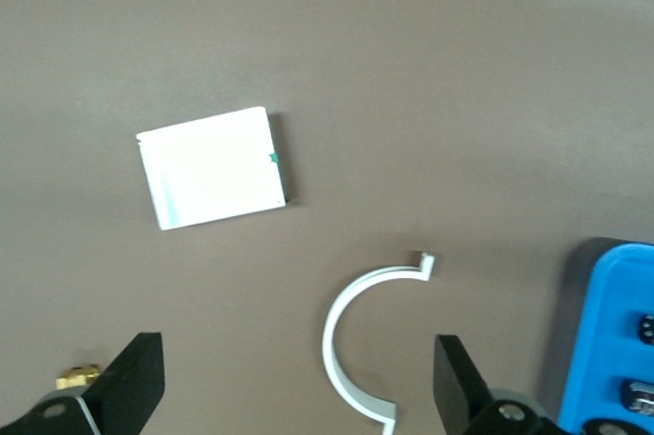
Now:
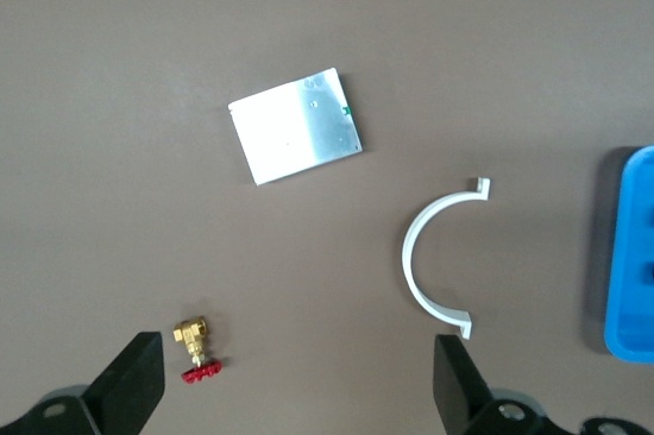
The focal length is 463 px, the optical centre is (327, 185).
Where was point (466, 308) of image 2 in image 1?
[393, 399]
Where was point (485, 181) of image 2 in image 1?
[429, 258]
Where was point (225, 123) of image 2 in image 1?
[141, 151]
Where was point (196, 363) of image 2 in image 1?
hidden
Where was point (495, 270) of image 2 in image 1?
[431, 360]
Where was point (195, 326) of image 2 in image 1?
[81, 377]
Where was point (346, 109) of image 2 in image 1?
[272, 156]
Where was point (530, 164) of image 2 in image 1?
[486, 244]
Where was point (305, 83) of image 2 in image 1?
[228, 120]
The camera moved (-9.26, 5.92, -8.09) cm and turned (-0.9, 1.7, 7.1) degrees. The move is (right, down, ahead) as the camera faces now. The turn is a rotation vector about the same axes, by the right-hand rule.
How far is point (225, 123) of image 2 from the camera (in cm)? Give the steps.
In image 1: (141, 151)
Lens distortion: small
Corrected for the turn = (141, 151) rotated by (0.9, -1.7, -7.1) degrees = (121, 168)
Parallax in x = 121 - 225 = -104 px
Pixels from centre = 121 - 327 = -206 px
Depth = (focal length * move right - pixels from centre * move ahead) / parallax = (463 * (-9.26) - (-206) * (-8.09)) / (-104) = (-4287.38 - 1666.54) / (-104) = -5953.92 / (-104) = 57.2 cm
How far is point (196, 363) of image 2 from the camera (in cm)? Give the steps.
In image 1: hidden, so can't triangulate
Depth by eye: about 58.7 cm
